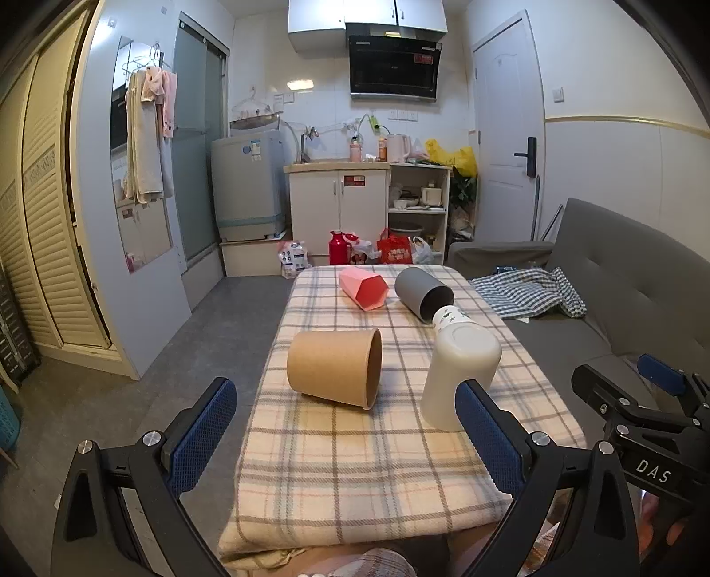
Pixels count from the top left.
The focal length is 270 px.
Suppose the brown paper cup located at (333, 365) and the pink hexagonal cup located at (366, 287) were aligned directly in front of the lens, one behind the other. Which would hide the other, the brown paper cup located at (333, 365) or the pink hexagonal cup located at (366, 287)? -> the brown paper cup
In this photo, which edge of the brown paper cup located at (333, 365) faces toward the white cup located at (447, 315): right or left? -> right
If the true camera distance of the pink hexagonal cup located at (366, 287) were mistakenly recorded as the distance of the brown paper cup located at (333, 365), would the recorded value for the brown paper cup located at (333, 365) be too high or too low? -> too high
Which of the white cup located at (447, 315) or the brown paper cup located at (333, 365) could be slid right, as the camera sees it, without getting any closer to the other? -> the white cup
